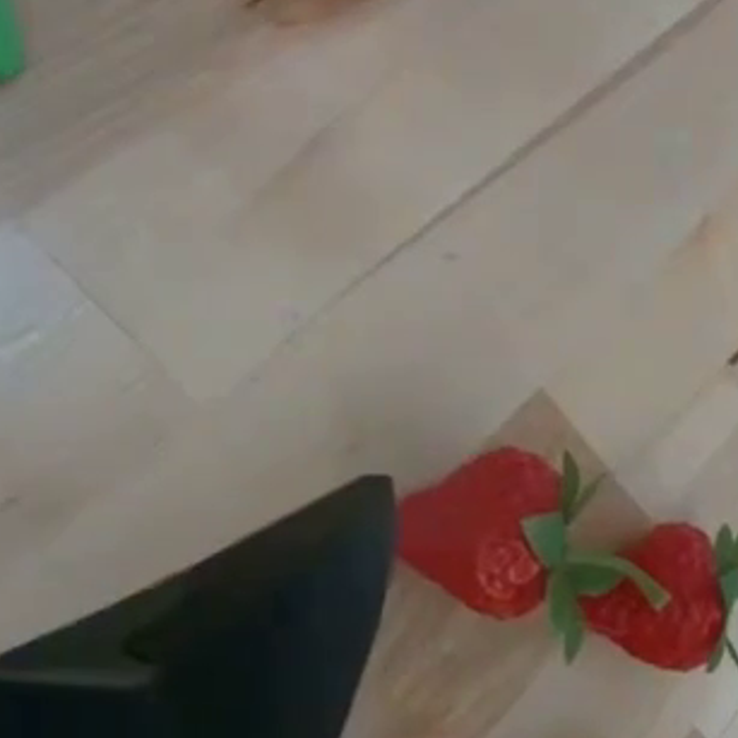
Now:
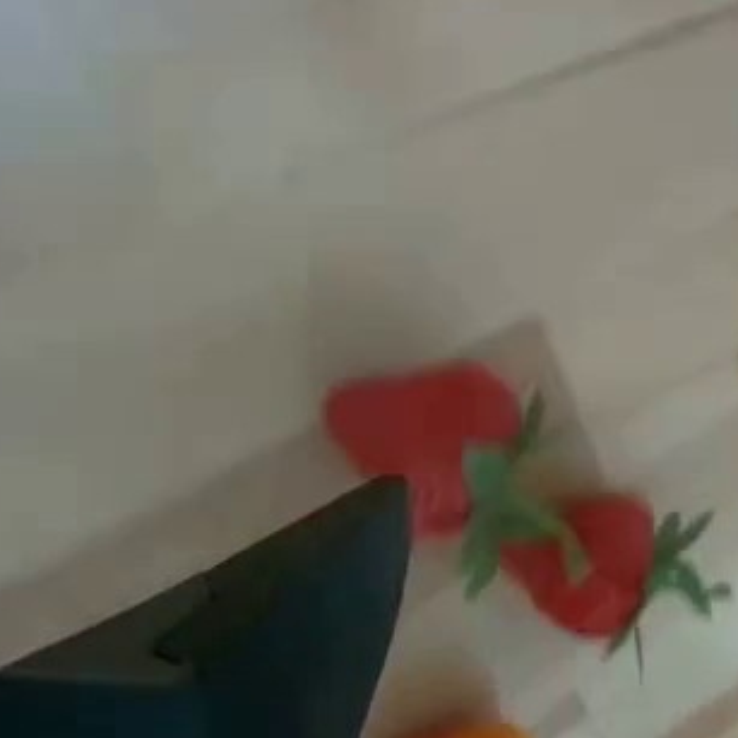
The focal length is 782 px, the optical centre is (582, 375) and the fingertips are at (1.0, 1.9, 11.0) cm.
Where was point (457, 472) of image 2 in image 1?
[522, 547]
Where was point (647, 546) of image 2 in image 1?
[710, 562]
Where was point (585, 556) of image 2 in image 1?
[658, 588]
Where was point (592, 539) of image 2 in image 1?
[659, 571]
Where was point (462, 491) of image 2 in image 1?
[532, 562]
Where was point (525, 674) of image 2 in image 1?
[639, 726]
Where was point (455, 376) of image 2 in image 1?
[490, 464]
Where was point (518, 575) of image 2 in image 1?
[603, 628]
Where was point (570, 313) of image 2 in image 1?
[572, 375]
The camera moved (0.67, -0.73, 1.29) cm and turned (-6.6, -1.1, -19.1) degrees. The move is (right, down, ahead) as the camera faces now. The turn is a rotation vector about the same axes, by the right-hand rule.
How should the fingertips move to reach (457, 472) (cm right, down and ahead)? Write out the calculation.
In image 1: (522, 547)
Lens distortion: small
Without the rotation = (522, 547) rotated by (6.6, 1.1, 19.1) degrees = (500, 430)
Parallax in x = 500 - 457 = 43 px
Pixels from centre = 500 - 582 = -82 px
Depth = (focal length * move right - pixels from centre * move ahead) / parallax = (782 * 0.67 - (-82) * 1.29) / 43 = (523.94 - (-105.78)) / 43 = 629.72 / 43 = 14.6 cm
Right of the camera = (x - centre x) * depth / focal length = (457 - 582) * 14.6 / 782 = -2.3 cm
Down from the camera = (y - centre y) * depth / focal length = (472 - 375) * 14.6 / 782 = 1.8 cm
From the fingertips = (right, down, depth) - fingertips = (-2.3, 1.8, 14.6) - (1.0, 1.9, 11.0) = (-3.3, -0.1, 3.6) cm
If I closed now, would that point be between the fingertips? no
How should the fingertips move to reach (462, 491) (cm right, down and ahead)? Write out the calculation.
In image 1: (532, 562)
Lens distortion: small
Without the rotation = (532, 562) rotated by (6.6, 1.1, 19.1) degrees = (505, 447)
Parallax in y = 447 - 491 = -44 px
Pixels from centre = 447 - 375 = 72 px
Depth = (focal length * move down - pixels from centre * move ahead) / parallax = (782 * (-0.73) - 72 * 1.29) / (-44) = (-570.86 - 92.88) / (-44) = -663.74 / (-44) = 15.1 cm
Right of the camera = (x - centre x) * depth / focal length = (462 - 582) * 15.1 / 782 = -2.3 cm
Down from the camera = (y - centre y) * depth / focal length = (491 - 375) * 15.1 / 782 = 2.2 cm
From the fingertips = (right, down, depth) - fingertips = (-2.3, 2.2, 15.1) - (1.0, 1.9, 11.0) = (-3.3, 0.3, 4.1) cm
If I closed now, would that point be between the fingertips? no
